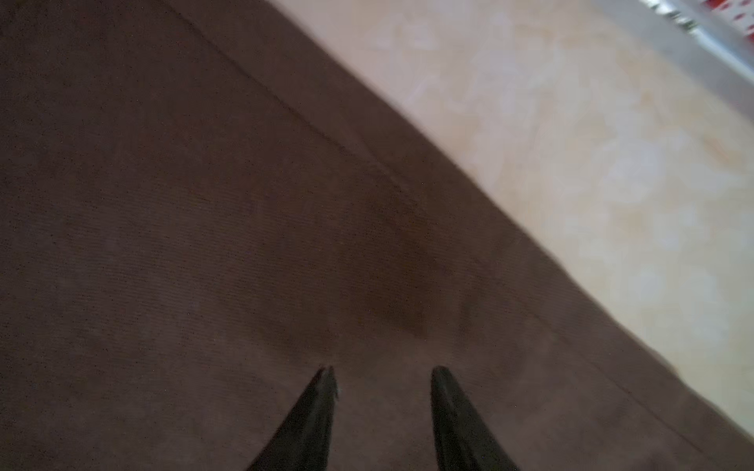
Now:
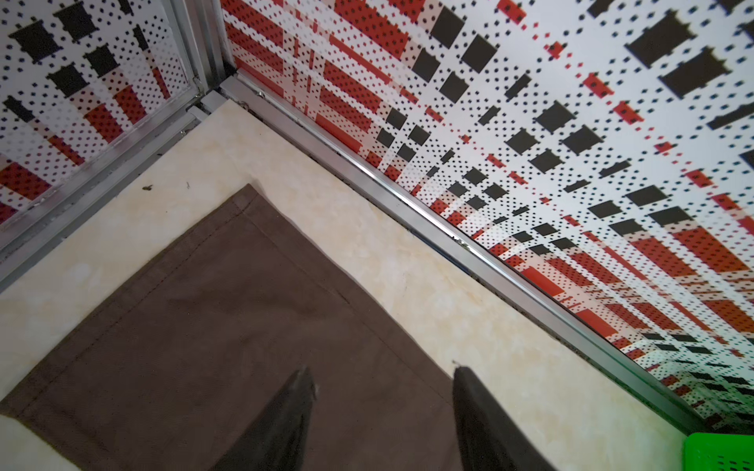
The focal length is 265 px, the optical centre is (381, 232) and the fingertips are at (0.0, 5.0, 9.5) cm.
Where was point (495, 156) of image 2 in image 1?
out of view
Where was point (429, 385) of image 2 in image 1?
[594, 363]
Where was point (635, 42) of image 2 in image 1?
out of view
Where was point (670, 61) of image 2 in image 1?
out of view
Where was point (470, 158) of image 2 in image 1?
out of view
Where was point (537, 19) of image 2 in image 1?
out of view
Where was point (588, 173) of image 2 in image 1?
out of view
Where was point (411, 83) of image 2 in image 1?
out of view
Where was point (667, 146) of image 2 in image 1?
out of view
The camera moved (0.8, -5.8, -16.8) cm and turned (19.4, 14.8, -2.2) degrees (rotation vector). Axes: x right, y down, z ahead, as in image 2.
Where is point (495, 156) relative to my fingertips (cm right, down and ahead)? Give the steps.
In image 1: out of view, so can't triangulate
Depth ~ 27.6 cm
Right of the camera ~ 11.8 cm
Down from the camera ~ -7.5 cm
From the fingertips = (right, down, depth) - fingertips = (11.8, -7.5, 27.6) - (0.0, 5.0, 9.5) = (11.8, -12.5, 18.1) cm
Would the fingertips close on that exact spot? no
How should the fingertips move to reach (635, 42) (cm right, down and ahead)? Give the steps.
In image 1: out of view, so can't triangulate
Depth ~ 16.2 cm
Right of the camera ~ 15.6 cm
Down from the camera ~ -11.0 cm
From the fingertips = (right, down, depth) - fingertips = (15.6, -11.0, 16.2) - (0.0, 5.0, 9.5) = (15.6, -16.0, 6.7) cm
Would the fingertips close on that exact spot? no
